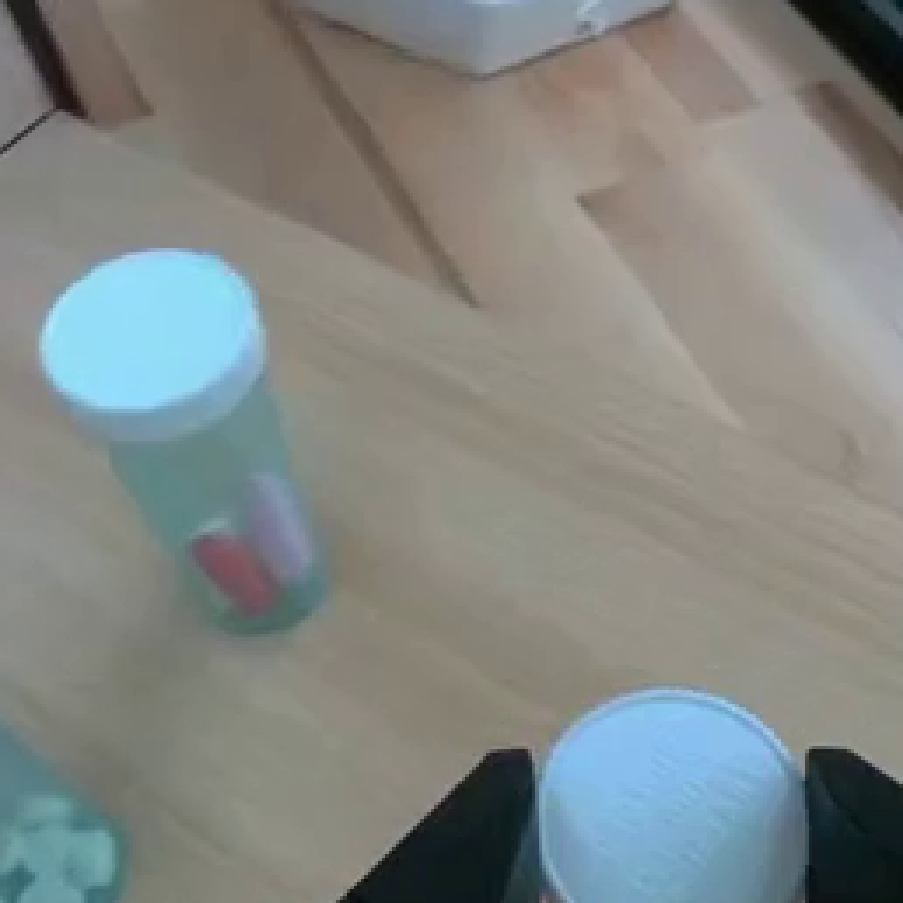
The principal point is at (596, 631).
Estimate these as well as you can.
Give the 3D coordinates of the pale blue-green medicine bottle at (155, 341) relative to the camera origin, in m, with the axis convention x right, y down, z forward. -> (-0.053, -0.033, 0.138)
